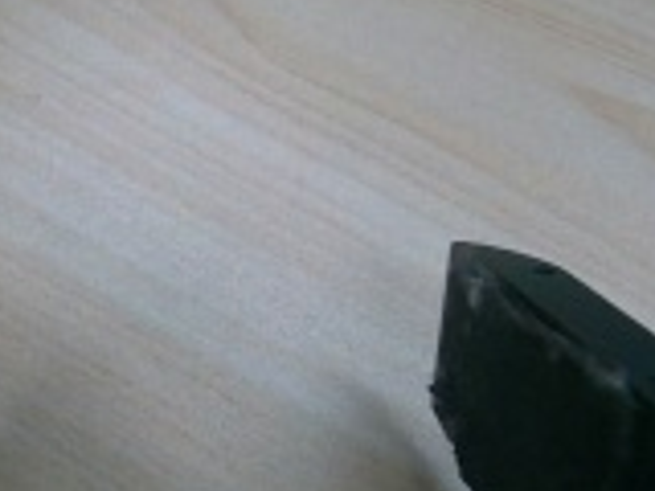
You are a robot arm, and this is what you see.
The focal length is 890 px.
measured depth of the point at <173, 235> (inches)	4.9
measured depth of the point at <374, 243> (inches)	5.2
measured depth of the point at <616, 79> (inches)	6.1
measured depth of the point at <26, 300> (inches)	4.5
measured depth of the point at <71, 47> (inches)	5.4
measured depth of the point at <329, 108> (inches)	5.6
